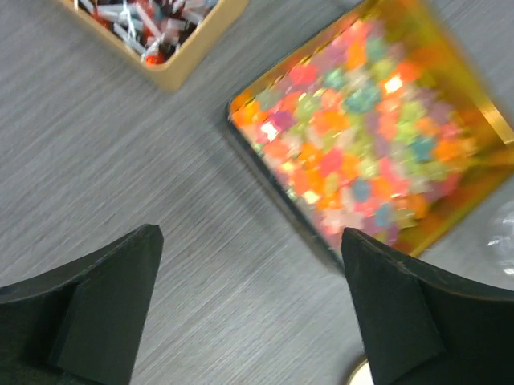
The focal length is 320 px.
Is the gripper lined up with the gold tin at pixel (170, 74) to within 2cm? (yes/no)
No

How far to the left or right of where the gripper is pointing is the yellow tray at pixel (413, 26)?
Roughly 12.7cm to the right.

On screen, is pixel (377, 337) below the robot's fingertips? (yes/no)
Yes.

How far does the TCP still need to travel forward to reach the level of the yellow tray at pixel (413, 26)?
It's 17.7cm.

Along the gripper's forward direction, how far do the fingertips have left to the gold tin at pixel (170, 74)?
Approximately 12.9cm.

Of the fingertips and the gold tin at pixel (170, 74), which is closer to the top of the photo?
The gold tin at pixel (170, 74) is nearer the top of the photo than the fingertips.

